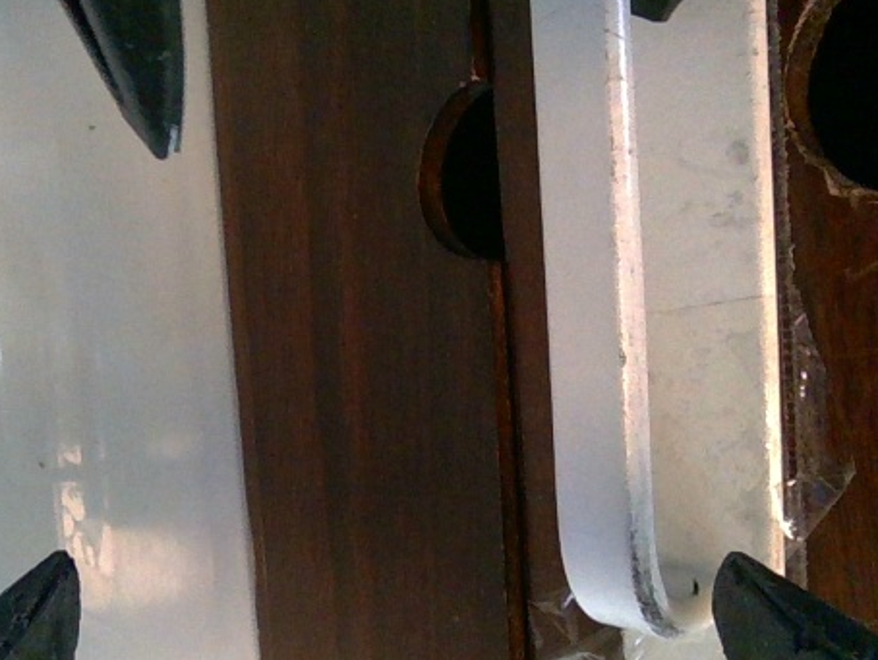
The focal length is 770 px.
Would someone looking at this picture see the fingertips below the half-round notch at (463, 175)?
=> yes
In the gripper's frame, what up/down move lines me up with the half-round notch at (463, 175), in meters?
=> up by 0.028 meters
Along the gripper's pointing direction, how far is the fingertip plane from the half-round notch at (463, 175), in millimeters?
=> 99 millimeters
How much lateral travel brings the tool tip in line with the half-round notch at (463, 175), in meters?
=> right by 0.022 meters
